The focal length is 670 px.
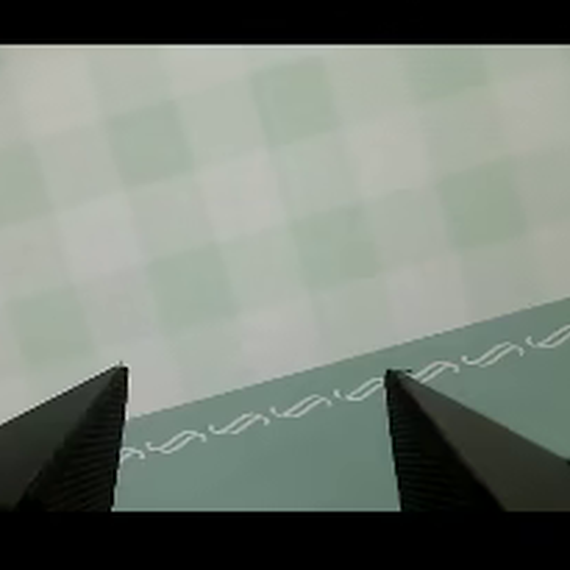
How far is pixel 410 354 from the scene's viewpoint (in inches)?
14.05

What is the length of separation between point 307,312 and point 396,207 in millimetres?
72

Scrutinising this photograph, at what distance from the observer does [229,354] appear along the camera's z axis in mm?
356

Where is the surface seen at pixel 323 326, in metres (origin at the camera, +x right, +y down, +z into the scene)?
(0.021, 0.022, 0.355)

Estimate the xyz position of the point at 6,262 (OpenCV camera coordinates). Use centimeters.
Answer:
(-14.8, -1.2, 35.1)

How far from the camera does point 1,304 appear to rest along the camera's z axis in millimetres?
353

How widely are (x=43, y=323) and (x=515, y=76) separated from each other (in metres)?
0.278

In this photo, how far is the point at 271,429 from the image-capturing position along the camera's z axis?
1.177ft

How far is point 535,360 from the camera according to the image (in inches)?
14.06

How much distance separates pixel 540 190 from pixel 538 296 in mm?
55

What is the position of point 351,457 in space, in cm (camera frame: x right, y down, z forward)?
(3.6, 9.3, 36.0)

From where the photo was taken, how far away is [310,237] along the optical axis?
1.153 ft

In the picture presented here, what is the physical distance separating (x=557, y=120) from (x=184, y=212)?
0.197m

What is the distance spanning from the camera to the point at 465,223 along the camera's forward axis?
351 mm

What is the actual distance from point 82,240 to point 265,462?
154 millimetres

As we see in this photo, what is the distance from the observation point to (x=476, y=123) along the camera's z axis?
0.347 metres

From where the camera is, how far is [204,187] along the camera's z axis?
349mm

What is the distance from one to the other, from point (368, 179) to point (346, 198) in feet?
0.050
